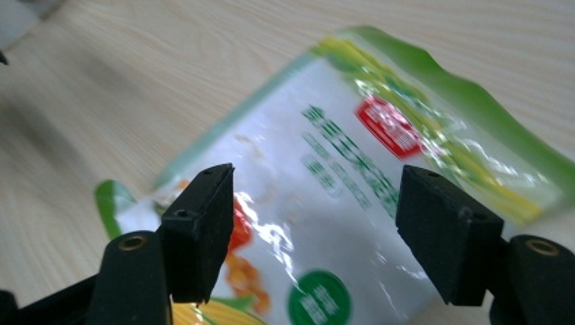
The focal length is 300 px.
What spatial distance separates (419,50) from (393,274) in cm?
14.2

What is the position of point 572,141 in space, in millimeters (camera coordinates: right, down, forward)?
(144, -11, 147)

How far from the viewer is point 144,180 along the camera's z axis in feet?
0.656

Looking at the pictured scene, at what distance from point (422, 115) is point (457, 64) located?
0.054 metres

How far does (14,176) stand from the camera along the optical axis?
231mm

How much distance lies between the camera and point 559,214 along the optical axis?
0.451 feet

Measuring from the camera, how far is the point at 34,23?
0.990 feet

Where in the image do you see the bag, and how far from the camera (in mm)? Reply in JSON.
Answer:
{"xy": [353, 197], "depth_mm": 135}

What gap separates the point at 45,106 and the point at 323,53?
0.247 m

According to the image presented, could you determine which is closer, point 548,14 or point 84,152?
point 548,14

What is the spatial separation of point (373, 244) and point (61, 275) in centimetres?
19.4

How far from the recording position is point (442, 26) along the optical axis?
193 millimetres

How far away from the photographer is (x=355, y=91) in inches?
6.26

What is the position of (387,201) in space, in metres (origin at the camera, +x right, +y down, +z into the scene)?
(0.046, 0.018, 0.134)

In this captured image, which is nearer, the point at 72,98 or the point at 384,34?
the point at 384,34

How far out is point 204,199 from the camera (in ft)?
0.248

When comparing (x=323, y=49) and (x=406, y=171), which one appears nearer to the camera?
(x=406, y=171)

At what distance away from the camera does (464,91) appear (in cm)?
16.9
